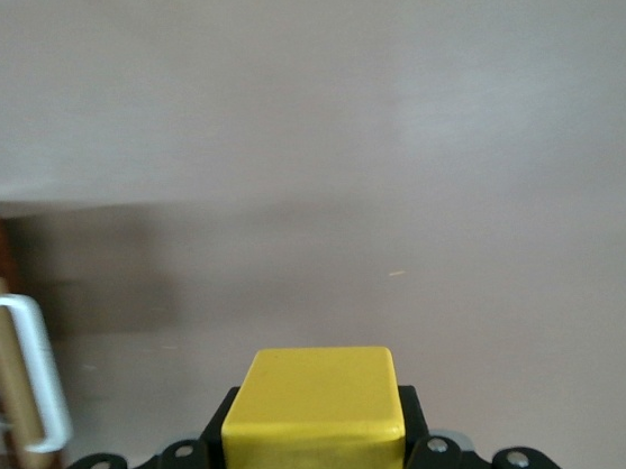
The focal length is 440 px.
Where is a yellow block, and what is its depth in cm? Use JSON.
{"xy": [315, 432], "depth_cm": 11.6}
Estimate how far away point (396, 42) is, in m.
0.479
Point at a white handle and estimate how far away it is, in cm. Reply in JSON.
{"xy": [25, 311], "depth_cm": 41.8}
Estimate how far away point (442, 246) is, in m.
0.525
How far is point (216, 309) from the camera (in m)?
0.560
